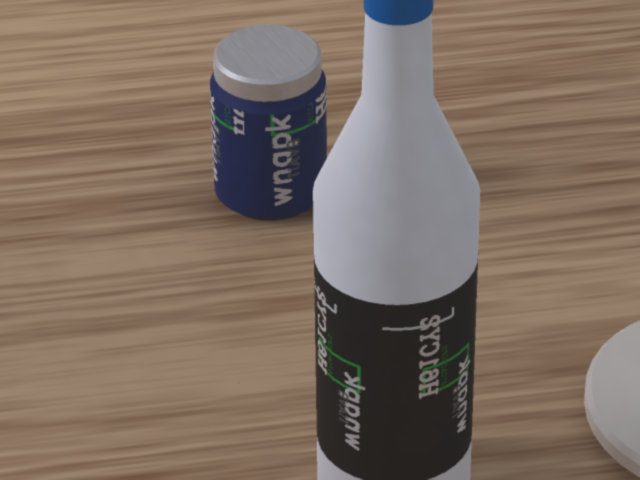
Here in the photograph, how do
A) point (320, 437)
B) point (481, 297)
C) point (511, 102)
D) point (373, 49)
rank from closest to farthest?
point (373, 49) < point (320, 437) < point (481, 297) < point (511, 102)

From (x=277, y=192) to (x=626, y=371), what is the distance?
235 mm

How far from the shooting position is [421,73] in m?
1.08

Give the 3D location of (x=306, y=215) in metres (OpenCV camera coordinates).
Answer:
(-0.008, -0.014, 1.430)

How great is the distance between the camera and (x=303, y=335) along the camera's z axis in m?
1.34

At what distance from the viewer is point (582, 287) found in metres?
1.37

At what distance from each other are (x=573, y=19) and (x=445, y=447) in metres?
0.48

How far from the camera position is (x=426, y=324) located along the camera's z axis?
113.4 centimetres

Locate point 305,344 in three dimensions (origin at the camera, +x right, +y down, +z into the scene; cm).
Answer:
(-0.8, 5.6, 133.7)

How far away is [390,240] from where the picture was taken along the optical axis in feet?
3.62

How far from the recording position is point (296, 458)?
4.151 ft

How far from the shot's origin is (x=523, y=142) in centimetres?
148.5

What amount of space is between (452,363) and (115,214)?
0.34 metres

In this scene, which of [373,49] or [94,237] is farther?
[94,237]

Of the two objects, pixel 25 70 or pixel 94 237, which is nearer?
pixel 94 237

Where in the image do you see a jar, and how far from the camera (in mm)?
[268,121], 1377 mm

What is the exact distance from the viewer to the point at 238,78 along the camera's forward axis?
53.90 inches

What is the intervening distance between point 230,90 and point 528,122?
21.6cm
